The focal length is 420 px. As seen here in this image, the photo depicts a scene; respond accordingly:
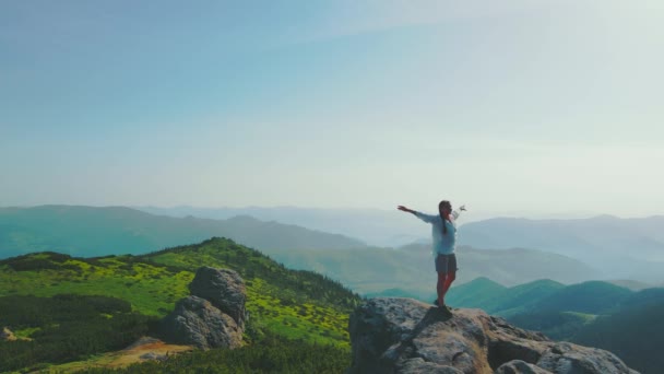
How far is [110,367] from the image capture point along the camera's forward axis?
87.9 ft

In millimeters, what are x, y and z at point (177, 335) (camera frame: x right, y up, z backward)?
(-13654, -13075, -37250)

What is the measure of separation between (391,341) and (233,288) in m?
34.4

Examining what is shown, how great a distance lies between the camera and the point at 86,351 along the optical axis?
31.9 m

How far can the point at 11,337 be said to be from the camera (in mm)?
35906

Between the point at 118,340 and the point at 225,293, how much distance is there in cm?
1322

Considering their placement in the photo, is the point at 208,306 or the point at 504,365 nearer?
the point at 504,365

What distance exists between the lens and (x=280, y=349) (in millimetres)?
31828

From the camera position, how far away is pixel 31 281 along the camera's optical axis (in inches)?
2180

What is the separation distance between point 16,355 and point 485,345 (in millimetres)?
31565

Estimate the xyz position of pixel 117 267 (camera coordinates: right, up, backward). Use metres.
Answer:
(-36.46, -13.64, -71.62)

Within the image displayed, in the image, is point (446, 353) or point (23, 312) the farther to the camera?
point (23, 312)

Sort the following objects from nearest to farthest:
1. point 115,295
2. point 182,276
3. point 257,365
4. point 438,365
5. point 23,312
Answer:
point 438,365 → point 257,365 → point 23,312 → point 115,295 → point 182,276

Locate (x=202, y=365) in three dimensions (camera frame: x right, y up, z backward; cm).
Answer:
(-765, -1056, -2494)

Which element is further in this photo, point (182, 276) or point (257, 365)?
point (182, 276)

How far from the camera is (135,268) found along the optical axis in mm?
73438

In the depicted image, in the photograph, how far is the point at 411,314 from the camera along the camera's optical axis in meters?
17.3

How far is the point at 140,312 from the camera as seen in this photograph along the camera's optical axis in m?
49.3

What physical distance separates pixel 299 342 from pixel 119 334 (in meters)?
22.8

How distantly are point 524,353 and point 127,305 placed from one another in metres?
45.7

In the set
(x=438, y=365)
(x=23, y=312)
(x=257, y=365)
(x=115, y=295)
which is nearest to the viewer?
(x=438, y=365)

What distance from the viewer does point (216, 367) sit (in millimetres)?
24922

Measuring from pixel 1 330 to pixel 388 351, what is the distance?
37123 millimetres
